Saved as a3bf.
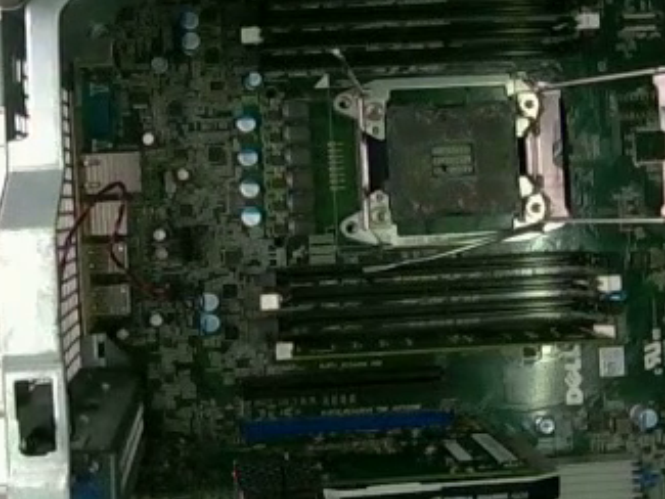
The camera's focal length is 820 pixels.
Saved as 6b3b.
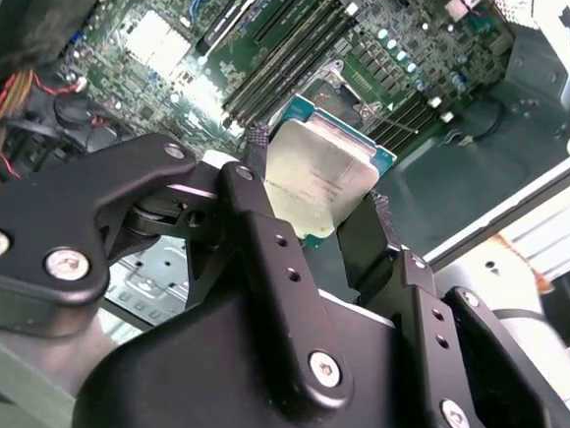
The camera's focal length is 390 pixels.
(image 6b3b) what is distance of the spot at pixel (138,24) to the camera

Approximately 333 mm.

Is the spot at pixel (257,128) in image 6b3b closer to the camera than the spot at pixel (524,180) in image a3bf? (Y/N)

Y.

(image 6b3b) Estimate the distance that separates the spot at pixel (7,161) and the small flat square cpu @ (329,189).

Approximately 294 mm.

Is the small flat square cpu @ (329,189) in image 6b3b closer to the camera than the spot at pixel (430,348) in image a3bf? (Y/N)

Y.

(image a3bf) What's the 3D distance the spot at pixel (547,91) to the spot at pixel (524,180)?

Approximately 41 mm.

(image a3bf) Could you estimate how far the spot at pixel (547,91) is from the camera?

Approximately 369 mm.

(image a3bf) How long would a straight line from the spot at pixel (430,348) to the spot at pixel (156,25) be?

Approximately 189 mm.

